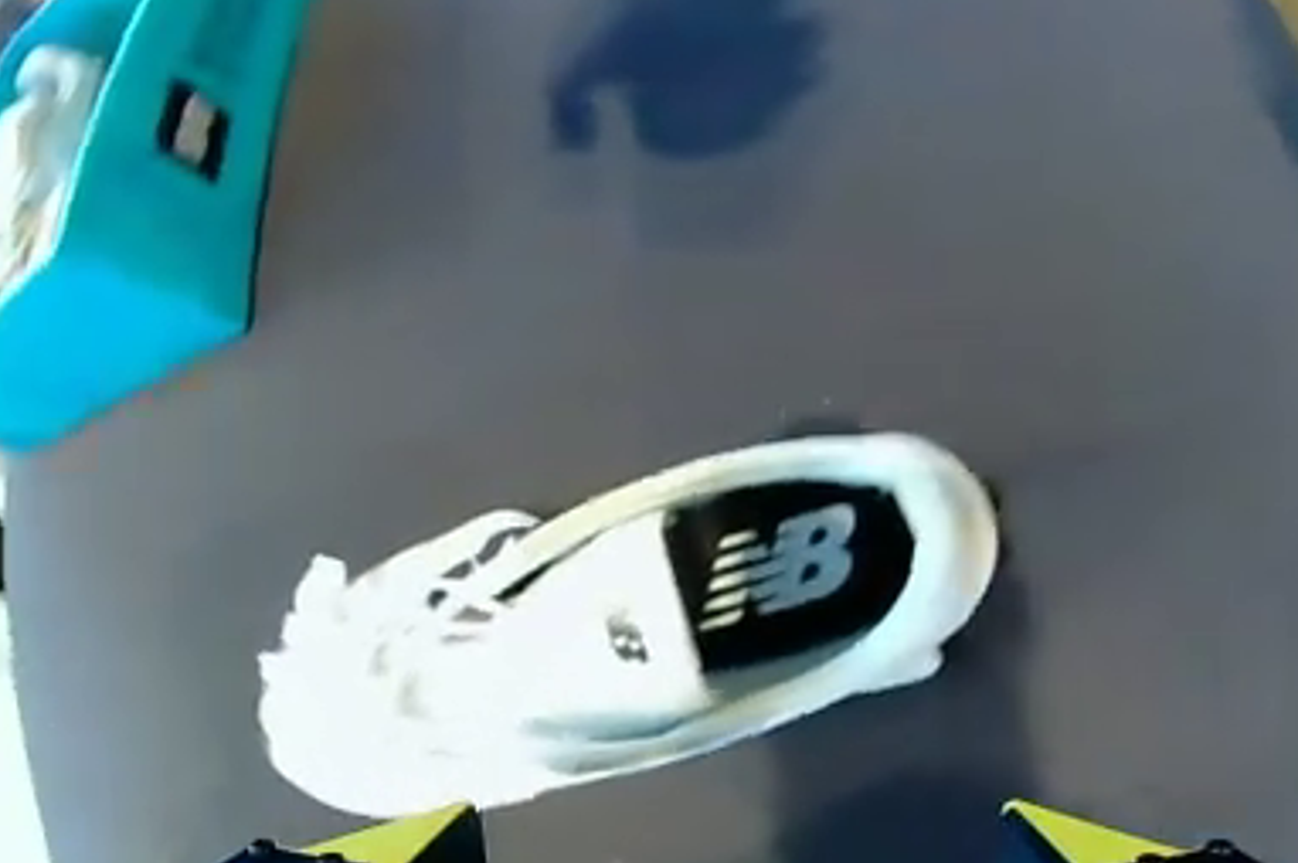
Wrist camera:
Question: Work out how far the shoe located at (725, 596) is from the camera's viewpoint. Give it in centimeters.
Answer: Roughly 24.0 cm from the viewpoint.

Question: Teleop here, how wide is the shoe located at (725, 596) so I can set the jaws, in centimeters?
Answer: Close to 7.4 cm.

